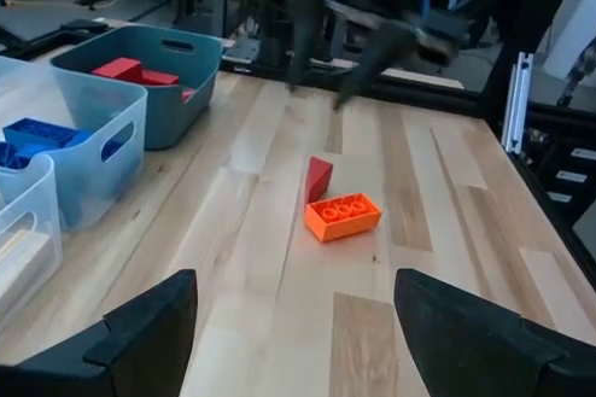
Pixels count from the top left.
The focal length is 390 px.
**Moving the blue brick seen at (29, 132) which way, right or left, would make it more off-centre in the picture?**
Left.

**To start with the leftmost of the two items in the image, which should the arm pick up, the blue brick seen at (29, 132) or the orange block seen at (343, 216)?**
The blue brick.

